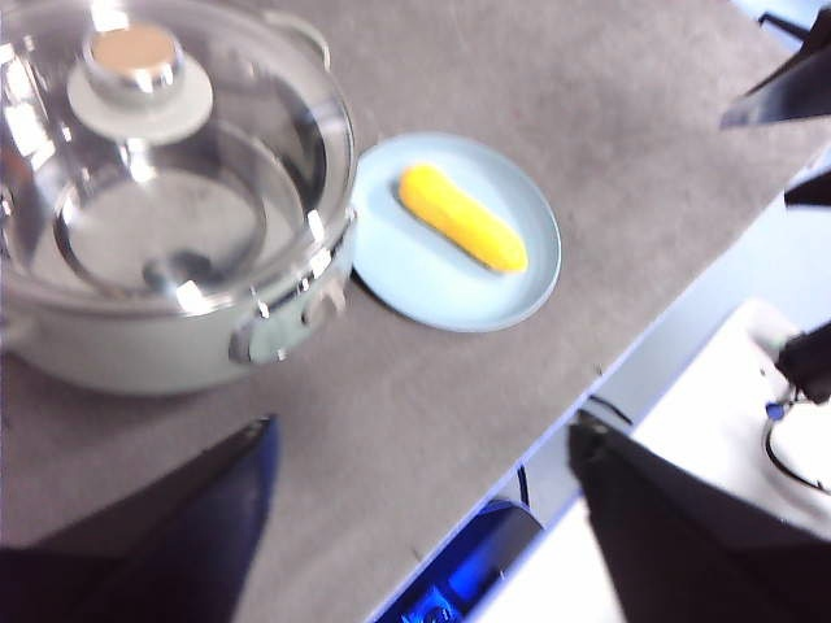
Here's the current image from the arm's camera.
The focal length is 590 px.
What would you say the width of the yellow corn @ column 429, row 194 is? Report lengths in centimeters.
4.1 cm.
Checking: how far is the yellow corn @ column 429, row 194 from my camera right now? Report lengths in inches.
19.6 in.
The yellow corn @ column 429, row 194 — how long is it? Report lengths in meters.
0.131 m.
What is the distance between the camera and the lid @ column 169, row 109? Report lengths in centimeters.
31.1 cm.
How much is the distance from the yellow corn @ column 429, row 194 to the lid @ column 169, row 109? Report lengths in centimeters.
23.3 cm.
